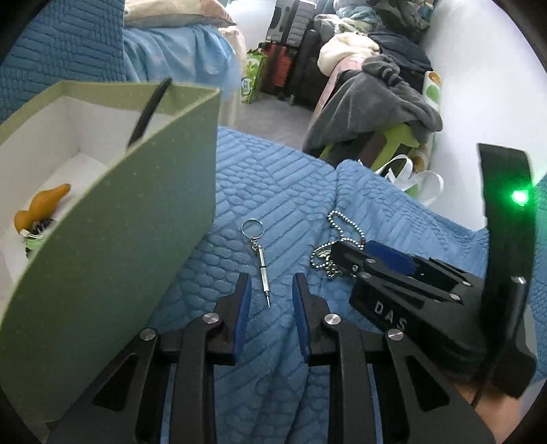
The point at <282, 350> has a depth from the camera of 12 centimetres.
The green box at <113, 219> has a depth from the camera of 5 centimetres.
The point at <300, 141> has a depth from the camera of 106 centimetres.
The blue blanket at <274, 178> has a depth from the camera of 22 centimetres.
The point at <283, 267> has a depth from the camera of 16 centimetres.
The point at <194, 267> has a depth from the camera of 15 centimetres.
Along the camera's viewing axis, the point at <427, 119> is 42 centimetres out.
